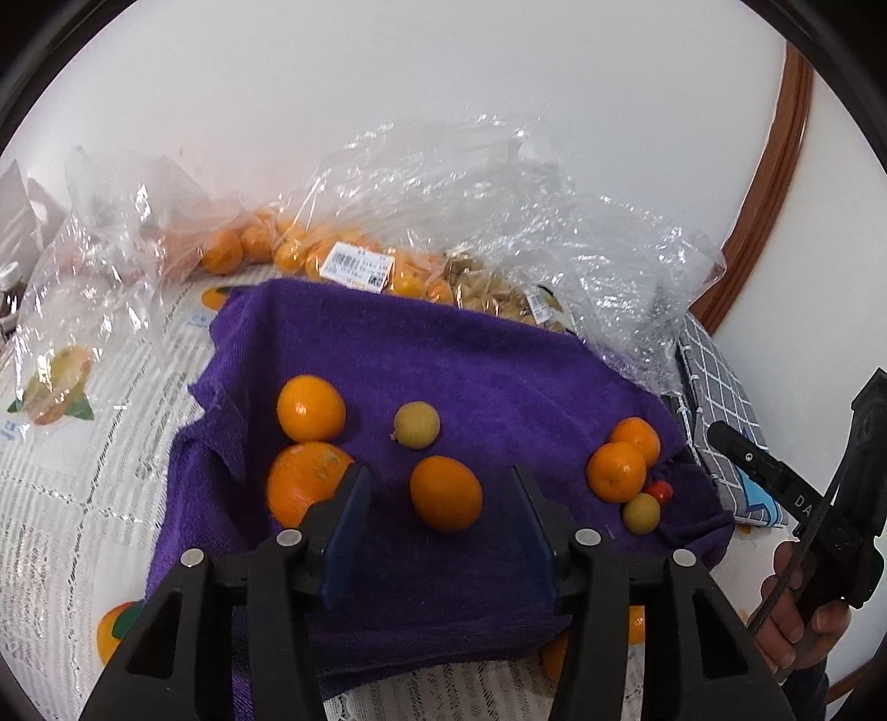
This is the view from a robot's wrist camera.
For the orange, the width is 3.2 centimeters.
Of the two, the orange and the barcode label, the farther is the barcode label.
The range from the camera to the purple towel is 24.9 centimeters.
